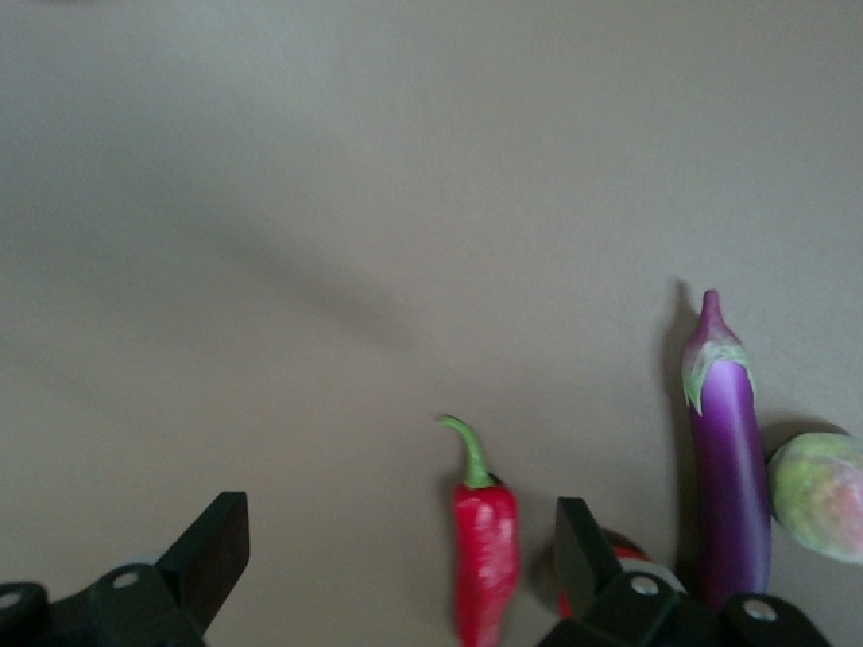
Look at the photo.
In the approach direction, what's the distance between the fingertips and the red chili pepper at [487, 511]?
Answer:
0.151 metres
Which way is the red chili pepper at [487, 511] from the fingertips, left or right, and how far?
Answer:
right by 0.042 metres
